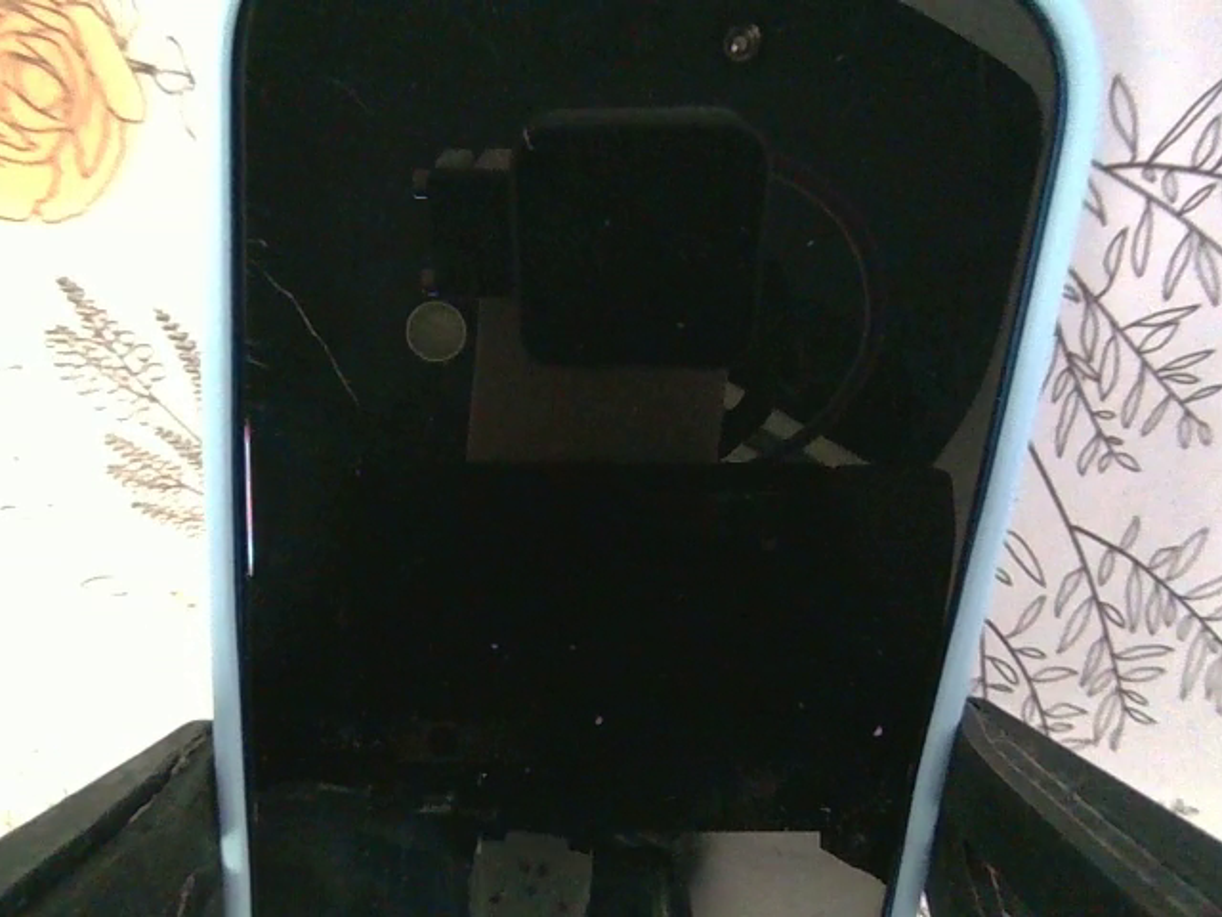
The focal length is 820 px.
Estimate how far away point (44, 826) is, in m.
0.067
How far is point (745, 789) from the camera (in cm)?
8.6
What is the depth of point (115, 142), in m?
0.081
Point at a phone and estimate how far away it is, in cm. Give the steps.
Pixel: (646, 243)
Opposite edges: (207, 458), (1018, 458)
Size in the image = 1018 - 207 = 811 px
Actual size ≈ 7.9 cm
Distance = focal length * actual size / size in the image = 820 * 7.9 / 811 = 8.0 cm
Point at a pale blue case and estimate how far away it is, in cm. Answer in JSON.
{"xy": [1074, 119], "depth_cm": 7.2}
